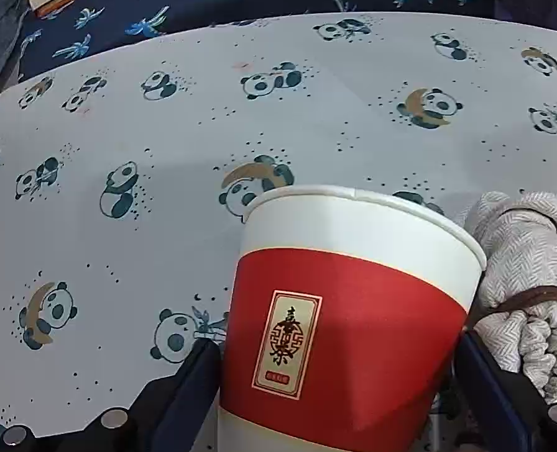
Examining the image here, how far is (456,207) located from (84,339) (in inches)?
6.71

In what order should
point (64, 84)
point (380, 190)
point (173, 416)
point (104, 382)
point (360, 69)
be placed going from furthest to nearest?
point (64, 84), point (360, 69), point (380, 190), point (104, 382), point (173, 416)

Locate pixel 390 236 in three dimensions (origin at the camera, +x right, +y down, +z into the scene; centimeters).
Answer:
(2.9, 0.3, 9.8)

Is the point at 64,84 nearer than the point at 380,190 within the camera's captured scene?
No

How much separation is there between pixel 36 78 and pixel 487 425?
1.231ft

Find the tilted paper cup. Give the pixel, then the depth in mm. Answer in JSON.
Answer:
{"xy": [343, 343], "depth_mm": 91}

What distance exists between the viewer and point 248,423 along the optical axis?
0.093m

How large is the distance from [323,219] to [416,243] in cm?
2.6

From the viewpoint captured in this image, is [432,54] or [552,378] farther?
[432,54]

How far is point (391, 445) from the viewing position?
0.091m

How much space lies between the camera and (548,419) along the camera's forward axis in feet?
0.197

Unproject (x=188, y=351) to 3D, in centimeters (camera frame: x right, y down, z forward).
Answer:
(-3.5, 4.7, 13.6)

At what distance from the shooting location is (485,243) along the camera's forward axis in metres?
0.108

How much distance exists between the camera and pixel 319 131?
0.607 ft

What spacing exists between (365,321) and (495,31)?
0.843 ft

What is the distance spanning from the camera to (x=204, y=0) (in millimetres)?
340

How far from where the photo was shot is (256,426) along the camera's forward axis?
91 millimetres

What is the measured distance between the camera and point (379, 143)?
177mm
